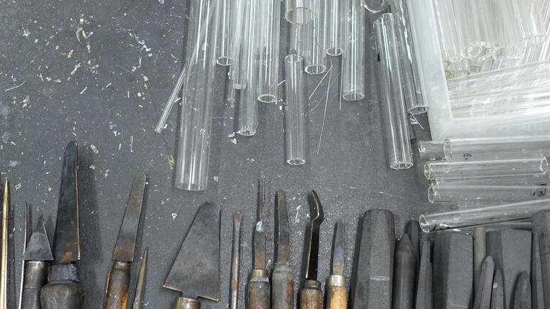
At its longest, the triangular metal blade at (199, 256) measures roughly three inches.
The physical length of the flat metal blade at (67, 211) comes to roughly four inches.
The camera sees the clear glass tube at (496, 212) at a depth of twenty-five inches.
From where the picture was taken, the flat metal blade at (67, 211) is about twenty-four inches away.
